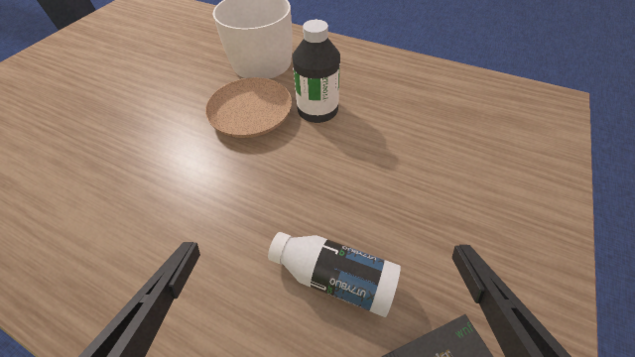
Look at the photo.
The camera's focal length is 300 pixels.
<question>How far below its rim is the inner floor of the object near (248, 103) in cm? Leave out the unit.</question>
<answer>1.6</answer>
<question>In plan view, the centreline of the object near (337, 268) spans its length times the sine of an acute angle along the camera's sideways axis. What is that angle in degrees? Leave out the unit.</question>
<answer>66</answer>
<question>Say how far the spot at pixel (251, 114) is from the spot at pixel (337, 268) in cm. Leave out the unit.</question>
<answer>28.1</answer>
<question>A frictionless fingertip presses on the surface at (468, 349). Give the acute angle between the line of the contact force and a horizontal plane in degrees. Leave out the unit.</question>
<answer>90</answer>
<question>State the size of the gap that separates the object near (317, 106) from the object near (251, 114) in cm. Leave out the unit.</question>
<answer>0.7</answer>
